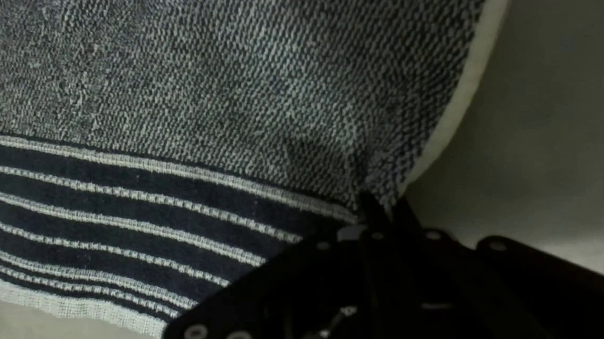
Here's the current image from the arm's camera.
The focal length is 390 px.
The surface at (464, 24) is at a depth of 15.4 cm.
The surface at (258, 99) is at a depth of 19.1 cm.
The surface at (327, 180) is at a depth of 18.4 cm.
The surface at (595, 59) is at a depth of 16.1 cm.
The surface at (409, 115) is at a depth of 16.4 cm.
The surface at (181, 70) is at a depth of 20.4 cm.
